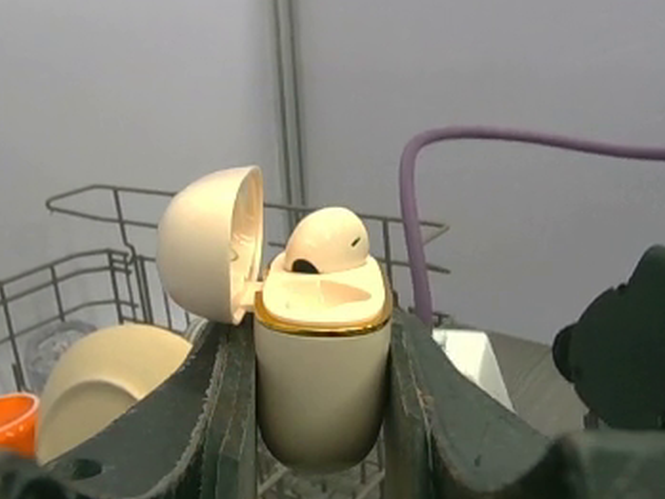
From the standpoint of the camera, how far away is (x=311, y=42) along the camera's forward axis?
1043 millimetres

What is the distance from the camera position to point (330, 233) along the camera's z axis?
0.136m

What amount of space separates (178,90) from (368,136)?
264 millimetres

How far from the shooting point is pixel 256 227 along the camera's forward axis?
141 mm

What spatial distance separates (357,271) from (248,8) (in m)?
0.936

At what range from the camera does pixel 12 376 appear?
2.577 ft

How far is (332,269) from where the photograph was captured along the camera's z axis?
133mm

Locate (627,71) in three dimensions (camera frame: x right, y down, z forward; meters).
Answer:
(0.318, -0.192, 0.794)

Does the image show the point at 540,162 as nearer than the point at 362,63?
Yes

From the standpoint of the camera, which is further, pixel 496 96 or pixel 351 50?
pixel 351 50

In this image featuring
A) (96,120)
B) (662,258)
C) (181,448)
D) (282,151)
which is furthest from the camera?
(282,151)

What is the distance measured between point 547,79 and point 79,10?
20.70 inches

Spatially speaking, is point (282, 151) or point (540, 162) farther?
point (282, 151)

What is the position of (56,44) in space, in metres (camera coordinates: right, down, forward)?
(-0.291, -0.216, 0.785)

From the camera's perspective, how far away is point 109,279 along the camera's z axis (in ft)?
2.793

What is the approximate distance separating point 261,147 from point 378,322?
3.163 feet

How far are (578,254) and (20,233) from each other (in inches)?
24.60

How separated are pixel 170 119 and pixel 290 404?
844 mm

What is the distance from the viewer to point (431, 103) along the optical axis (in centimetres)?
95.3

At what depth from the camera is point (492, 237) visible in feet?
3.099

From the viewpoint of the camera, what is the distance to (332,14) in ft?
3.307

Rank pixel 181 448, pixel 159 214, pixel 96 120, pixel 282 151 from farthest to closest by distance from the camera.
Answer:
pixel 282 151 > pixel 159 214 > pixel 96 120 > pixel 181 448

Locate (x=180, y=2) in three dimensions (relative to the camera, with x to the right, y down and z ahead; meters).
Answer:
(-0.186, -0.301, 0.906)
